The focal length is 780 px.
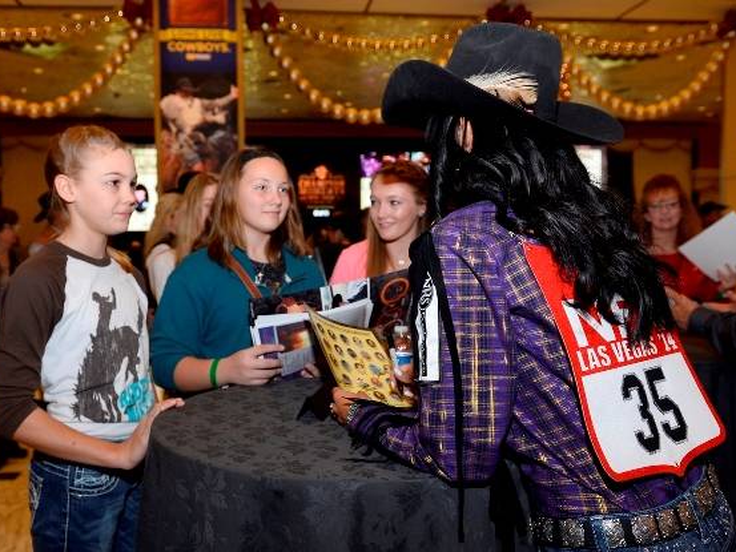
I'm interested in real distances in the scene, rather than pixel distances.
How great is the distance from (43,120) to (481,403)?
14.3 m

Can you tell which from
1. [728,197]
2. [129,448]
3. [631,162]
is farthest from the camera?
[631,162]

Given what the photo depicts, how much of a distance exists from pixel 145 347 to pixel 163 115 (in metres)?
4.36

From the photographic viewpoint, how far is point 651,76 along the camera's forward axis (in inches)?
418

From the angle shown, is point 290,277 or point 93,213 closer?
point 93,213

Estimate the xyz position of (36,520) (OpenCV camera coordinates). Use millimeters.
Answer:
(-751, 555, 1767)

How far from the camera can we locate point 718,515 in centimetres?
118

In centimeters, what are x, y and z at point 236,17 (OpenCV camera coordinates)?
(-104, -204, 615)

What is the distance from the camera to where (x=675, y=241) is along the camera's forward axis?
3.74 meters

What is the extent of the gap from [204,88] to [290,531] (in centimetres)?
529

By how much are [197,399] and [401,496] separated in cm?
78

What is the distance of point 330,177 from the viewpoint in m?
15.1

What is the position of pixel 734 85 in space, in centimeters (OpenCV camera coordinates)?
(351, -183, 739)

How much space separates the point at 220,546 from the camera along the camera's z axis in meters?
1.30

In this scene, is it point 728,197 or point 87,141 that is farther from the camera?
point 728,197

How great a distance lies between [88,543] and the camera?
1771 millimetres

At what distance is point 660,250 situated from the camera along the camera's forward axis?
3.72 meters

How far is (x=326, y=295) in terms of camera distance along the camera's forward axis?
1944 millimetres

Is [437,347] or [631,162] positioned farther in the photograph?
[631,162]

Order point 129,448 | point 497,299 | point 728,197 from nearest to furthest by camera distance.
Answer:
point 497,299
point 129,448
point 728,197

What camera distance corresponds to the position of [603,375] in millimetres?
1089

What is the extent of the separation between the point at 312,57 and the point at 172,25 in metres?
3.40

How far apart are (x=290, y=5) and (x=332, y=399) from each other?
626 cm
